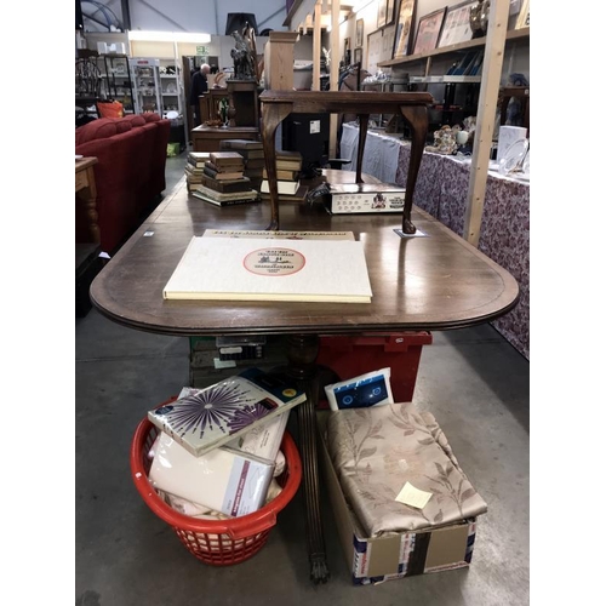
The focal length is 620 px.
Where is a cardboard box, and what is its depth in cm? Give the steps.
Position in the image: (393, 546)
Edge pixels: (324, 485), (467, 566)
Apparent span = √((467 - 324)² + (566 - 485)²) = 164 px
Actual span ≈ 40.3 cm
Depth = focal length · actual span / apparent span = 620 · 40.3 / 164 = 152.4 cm
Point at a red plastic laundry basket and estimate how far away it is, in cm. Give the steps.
Position in the image: (216, 531)
Edge pixels: (133, 480), (274, 525)
Apparent span = √((274 - 133)² + (525 - 480)²) = 148 px
Actual span ≈ 35.9 cm
Depth = focal length · actual span / apparent span = 620 · 35.9 / 148 = 150.4 cm
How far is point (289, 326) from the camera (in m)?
1.147
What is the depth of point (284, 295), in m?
1.212
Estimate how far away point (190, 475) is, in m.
1.495
